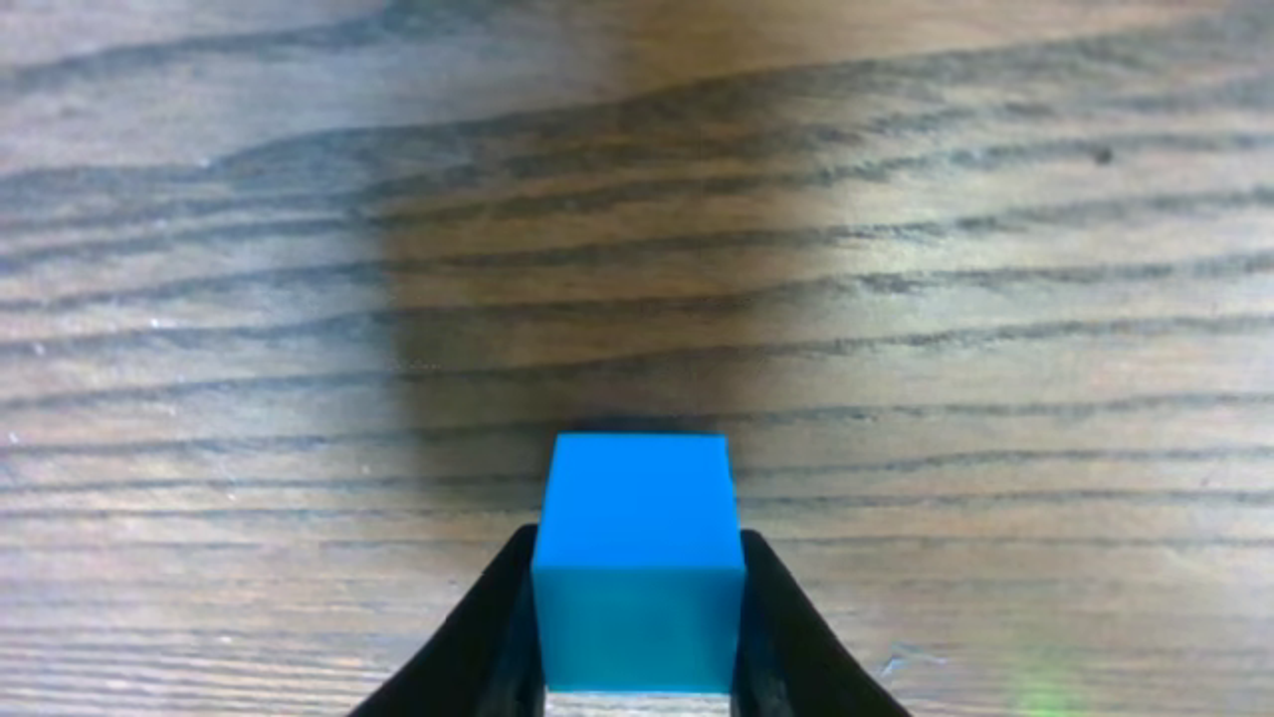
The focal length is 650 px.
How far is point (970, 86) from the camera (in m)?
0.073
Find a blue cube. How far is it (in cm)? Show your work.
Location: (639, 548)
Edges: (534, 563), (743, 563)
Span in pixels = 743 - 534 = 209 px
Actual span ≈ 2.5 cm
Distance from the camera = focal length × actual span / span in pixels = 650 × 2.5 / 209 = 7.8 cm
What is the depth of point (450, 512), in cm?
10.9
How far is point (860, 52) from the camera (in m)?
0.071
